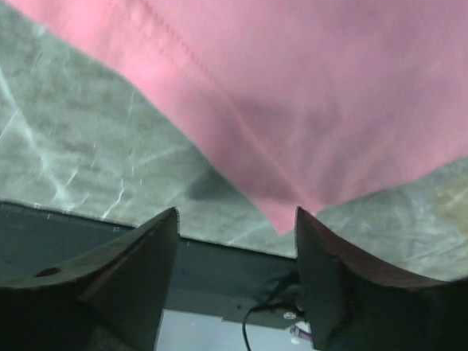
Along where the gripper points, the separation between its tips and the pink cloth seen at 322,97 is 0.6 inches.
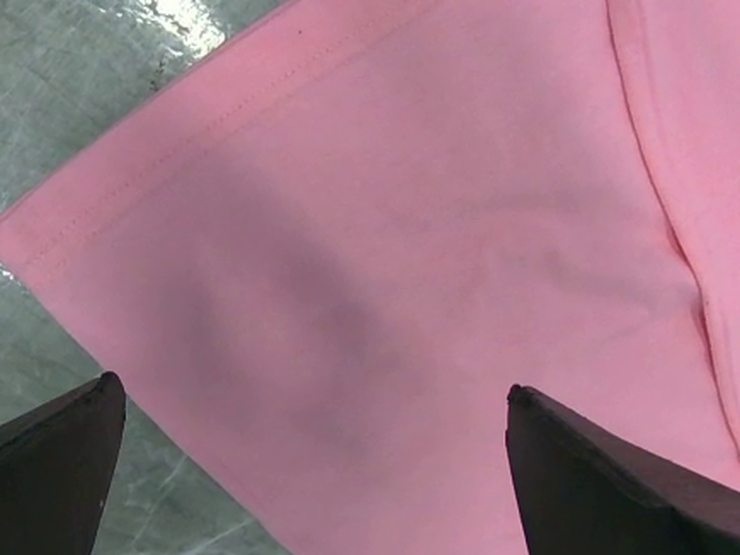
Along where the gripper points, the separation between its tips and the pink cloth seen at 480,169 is 4.4 inches.
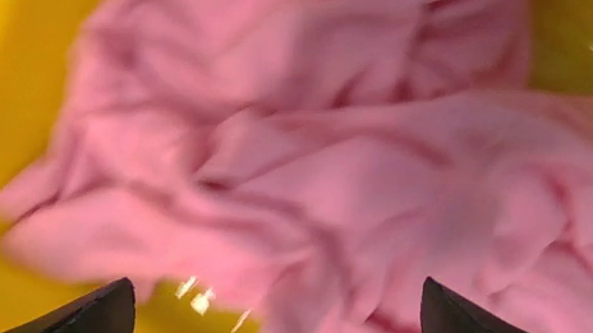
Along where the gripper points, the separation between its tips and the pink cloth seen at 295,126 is 2.6 inches.
